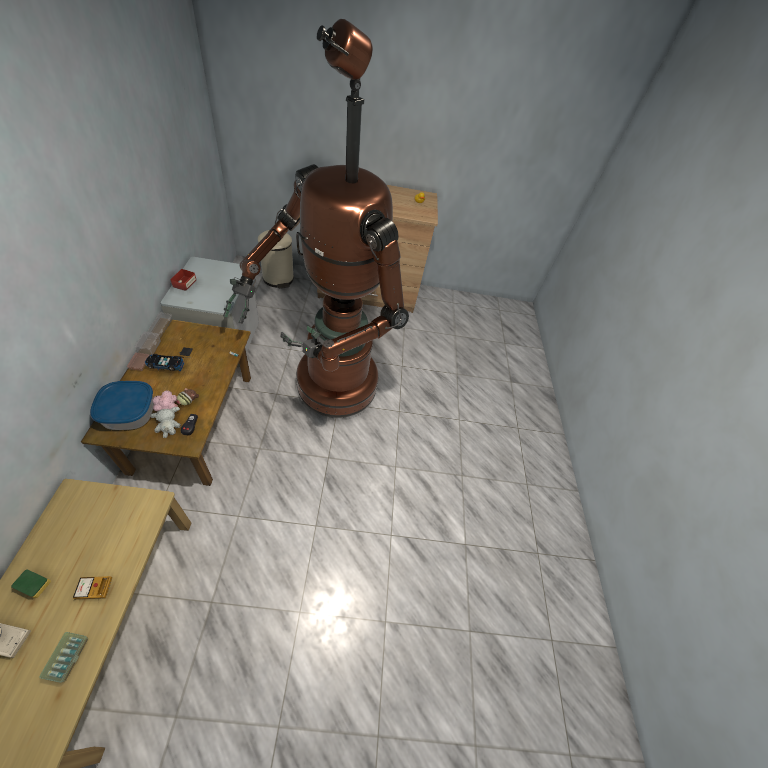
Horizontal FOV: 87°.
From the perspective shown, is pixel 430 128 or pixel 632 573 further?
pixel 430 128

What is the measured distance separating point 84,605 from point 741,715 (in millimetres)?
2279

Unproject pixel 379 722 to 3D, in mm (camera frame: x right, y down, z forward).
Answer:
(-18, 1383, 1638)

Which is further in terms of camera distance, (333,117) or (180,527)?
(333,117)

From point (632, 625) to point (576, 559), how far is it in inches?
14.77

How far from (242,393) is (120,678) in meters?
1.470

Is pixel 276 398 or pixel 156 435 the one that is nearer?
pixel 156 435

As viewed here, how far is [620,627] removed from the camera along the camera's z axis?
1.919m

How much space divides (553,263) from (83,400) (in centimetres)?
324.4

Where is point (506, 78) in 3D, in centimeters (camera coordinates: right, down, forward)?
(71.3, -177.8, 233.3)

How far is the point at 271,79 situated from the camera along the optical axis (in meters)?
2.424

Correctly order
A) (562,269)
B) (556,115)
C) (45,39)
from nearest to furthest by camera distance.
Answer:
(45,39) < (556,115) < (562,269)

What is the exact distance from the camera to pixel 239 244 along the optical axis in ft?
10.911

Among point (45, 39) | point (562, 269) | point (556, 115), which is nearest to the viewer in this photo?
point (45, 39)

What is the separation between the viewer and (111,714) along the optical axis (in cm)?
154.7

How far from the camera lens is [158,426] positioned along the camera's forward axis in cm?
186.3

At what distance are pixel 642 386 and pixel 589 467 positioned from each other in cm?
59.6

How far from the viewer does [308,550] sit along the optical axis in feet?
6.607

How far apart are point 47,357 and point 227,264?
1.258 m

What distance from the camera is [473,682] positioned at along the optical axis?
176.4 cm

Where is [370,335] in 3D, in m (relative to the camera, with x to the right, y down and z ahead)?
(-0.060, -0.214, 1.768)

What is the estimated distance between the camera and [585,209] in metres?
2.842

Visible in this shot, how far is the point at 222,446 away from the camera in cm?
230.2
